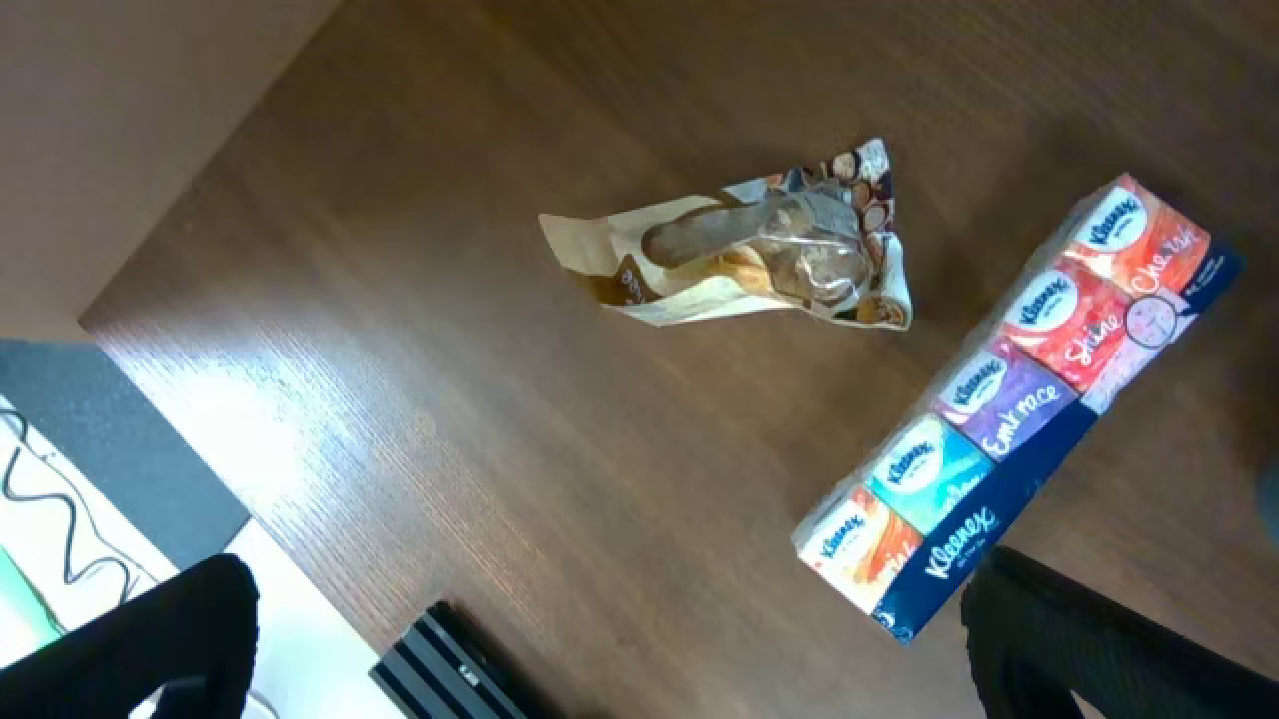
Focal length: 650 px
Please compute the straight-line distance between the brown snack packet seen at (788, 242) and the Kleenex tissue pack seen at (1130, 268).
174 millimeters
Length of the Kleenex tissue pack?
263 millimeters
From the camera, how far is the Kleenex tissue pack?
331 millimeters
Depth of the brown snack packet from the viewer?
368 millimeters
